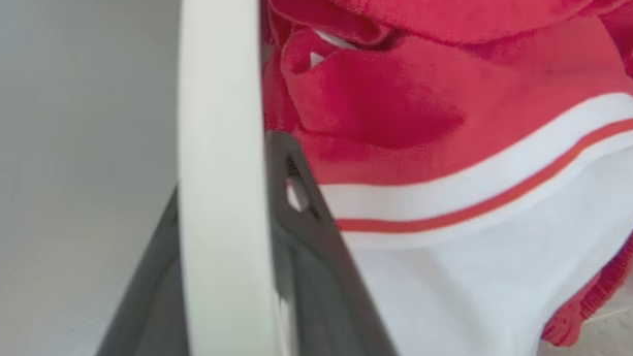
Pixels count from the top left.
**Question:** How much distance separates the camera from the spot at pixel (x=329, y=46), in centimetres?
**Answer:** roughly 13.3 cm

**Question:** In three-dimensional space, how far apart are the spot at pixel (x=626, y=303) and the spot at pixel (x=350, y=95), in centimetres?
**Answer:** roughly 17.7 cm

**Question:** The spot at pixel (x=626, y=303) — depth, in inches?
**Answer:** roughly 9.4 in

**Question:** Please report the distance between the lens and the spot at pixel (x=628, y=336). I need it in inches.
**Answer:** roughly 9.2 in

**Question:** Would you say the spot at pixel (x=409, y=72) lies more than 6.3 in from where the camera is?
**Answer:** no

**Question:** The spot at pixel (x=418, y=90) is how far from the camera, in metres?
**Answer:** roughly 0.124 m

